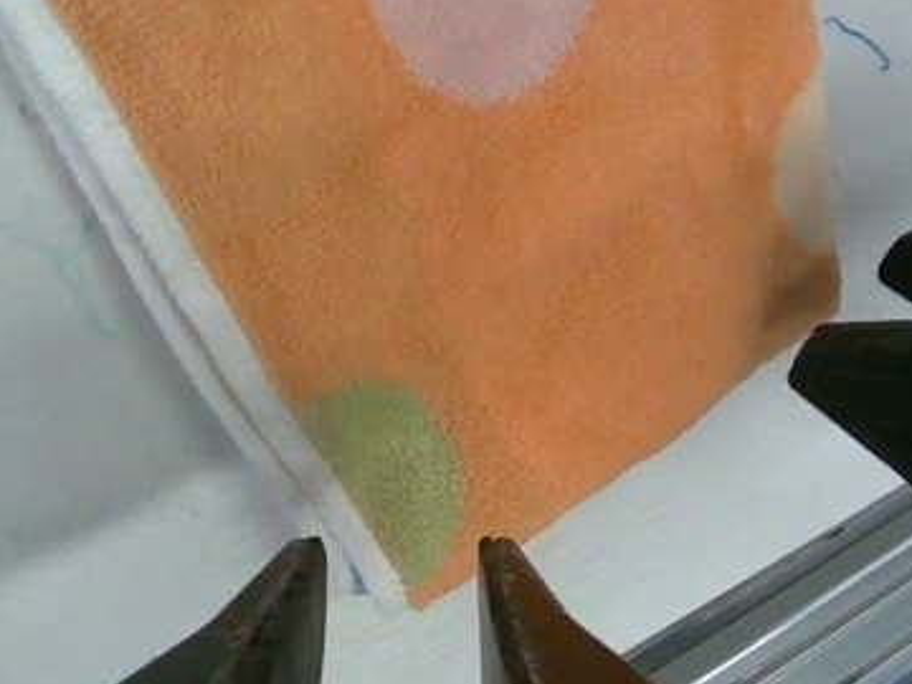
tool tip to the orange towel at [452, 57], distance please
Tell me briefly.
Measured at the fingertips, my distance to the orange towel at [452, 57] is 78 millimeters.
